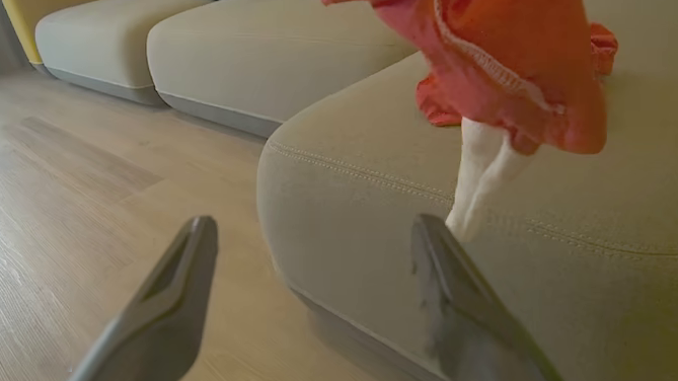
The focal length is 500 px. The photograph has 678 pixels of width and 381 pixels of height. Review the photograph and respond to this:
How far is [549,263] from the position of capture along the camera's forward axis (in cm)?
41.6

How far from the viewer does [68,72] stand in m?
2.293

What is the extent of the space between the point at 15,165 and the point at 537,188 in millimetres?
1778

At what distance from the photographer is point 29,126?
6.670 feet

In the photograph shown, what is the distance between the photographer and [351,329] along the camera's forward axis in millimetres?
714

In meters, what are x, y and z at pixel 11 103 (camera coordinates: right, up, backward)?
(-1.612, 0.425, -2.379)

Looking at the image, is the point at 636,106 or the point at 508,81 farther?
the point at 636,106

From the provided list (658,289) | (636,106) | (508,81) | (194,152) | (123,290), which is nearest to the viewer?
(508,81)

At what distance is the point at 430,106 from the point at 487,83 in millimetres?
374

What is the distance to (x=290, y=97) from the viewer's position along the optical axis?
4.074 feet

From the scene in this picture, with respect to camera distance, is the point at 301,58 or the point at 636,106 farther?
the point at 301,58

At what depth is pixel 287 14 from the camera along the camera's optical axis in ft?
4.329

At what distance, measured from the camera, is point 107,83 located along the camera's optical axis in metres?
1.999

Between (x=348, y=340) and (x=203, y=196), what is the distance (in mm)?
638

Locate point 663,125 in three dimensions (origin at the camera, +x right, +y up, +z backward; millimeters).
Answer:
(310, 63, -476)

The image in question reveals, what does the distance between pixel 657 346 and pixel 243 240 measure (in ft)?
2.702

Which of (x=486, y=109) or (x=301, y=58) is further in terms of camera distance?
(x=301, y=58)

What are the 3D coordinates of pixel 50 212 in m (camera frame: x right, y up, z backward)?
(-0.786, -0.060, -1.333)

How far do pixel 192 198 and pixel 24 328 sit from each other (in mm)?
470

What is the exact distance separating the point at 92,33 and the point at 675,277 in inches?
83.02

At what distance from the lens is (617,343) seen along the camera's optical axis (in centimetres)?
39.7

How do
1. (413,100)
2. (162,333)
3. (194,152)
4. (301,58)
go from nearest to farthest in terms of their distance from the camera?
(162,333)
(413,100)
(301,58)
(194,152)

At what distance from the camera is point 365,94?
26.60 inches
